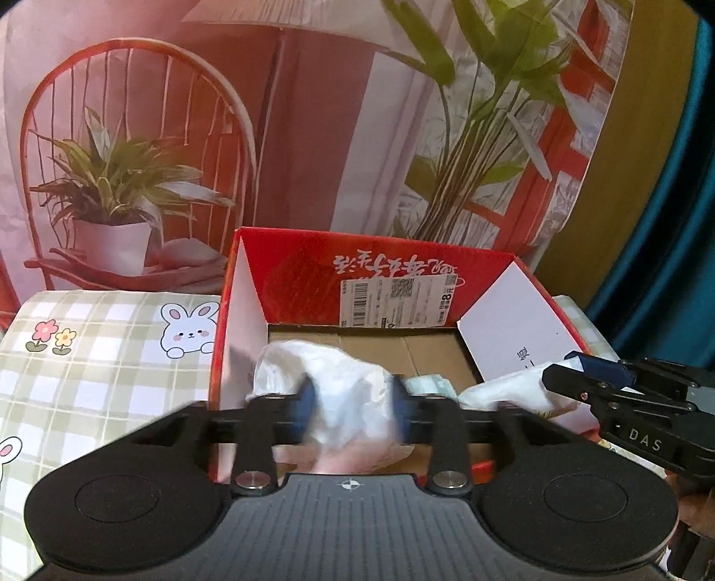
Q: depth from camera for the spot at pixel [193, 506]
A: 4.8 centimeters
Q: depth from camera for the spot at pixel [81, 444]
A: 20.5 centimeters
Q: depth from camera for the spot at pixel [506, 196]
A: 47.6 centimeters
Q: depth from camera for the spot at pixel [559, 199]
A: 45.3 centimeters
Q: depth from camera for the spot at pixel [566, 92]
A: 34.4 centimeters
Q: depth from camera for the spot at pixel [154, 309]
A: 35.1 centimeters
